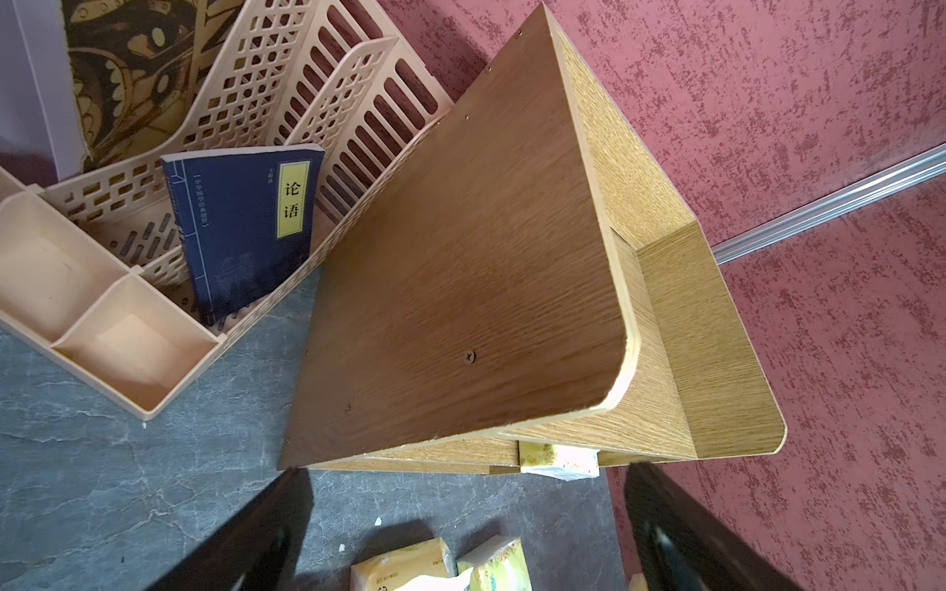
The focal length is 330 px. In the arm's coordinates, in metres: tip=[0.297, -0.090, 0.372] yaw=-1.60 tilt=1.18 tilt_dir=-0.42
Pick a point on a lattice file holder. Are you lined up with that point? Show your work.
Lattice file holder: pixel (103, 296)
Going straight down, the gripper lands at: (218, 506)
Gap right in the picture ≈ -0.136 m
Gap up in the picture ≈ 0.131 m
Picture right, in the arm's axes = (cos(yaw), sin(yaw)) = (cos(-1.60), sin(-1.60)) = (-0.029, -1.000)
Picture up, in the arm's axes = (-sin(yaw), cos(yaw)) = (1.000, -0.029)
Move = gap right × picture right + gap up × picture up = -0.136 × (-0.029, -1.000) + 0.131 × (1.000, -0.029) = (0.135, 0.132) m
New position = tip + move = (0.297, -0.090) + (0.135, 0.132) = (0.432, 0.042) m
Length of the move = √(0.135² + 0.132²) = 0.189 m
Lined up (within 0.02 m)? 0.189 ≥ 0.02, so no
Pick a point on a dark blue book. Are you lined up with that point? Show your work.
Dark blue book: pixel (241, 191)
Going straight down, the gripper lands at: (218, 506)
Gap right in the picture ≈ -0.085 m, after correcting for the viewing angle (in raw pixels, the point is right of the landing spot)
Gap up in the picture ≈ 0.232 m
Picture right, in the arm's axes = (cos(yaw), sin(yaw)) = (cos(-1.60), sin(-1.60)) = (-0.029, -1.000)
Picture up, in the arm's axes = (-sin(yaw), cos(yaw)) = (1.000, -0.029)
Move = gap right × picture right + gap up × picture up = -0.085 × (-0.029, -1.000) + 0.232 × (1.000, -0.029) = (0.234, 0.078) m
New position = tip + move = (0.297, -0.090) + (0.234, 0.078) = (0.531, -0.012) m
Length of the move = √(0.234² + 0.078²) = 0.247 m
Lined up (within 0.02 m)? 0.247 ≥ 0.02, so no
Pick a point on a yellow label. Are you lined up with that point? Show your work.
Yellow label: pixel (293, 171)
Going straight down, the gripper lands at: (218, 506)
Gap right in the picture ≈ -0.053 m, after correcting for the viewing angle (in raw pixels, the point is right of the landing spot)
Gap up in the picture ≈ 0.270 m
Picture right, in the arm's axes = (cos(yaw), sin(yaw)) = (cos(-1.60), sin(-1.60)) = (-0.029, -1.000)
Picture up, in the arm's axes = (-sin(yaw), cos(yaw)) = (1.000, -0.029)
Move = gap right × picture right + gap up × picture up = -0.053 × (-0.029, -1.000) + 0.270 × (1.000, -0.029) = (0.272, 0.045) m
New position = tip + move = (0.297, -0.090) + (0.272, 0.045) = (0.569, -0.045) m
Length of the move = √(0.272² + 0.045²) = 0.276 m
Lined up (within 0.02 m)? 0.276 ≥ 0.02, so no
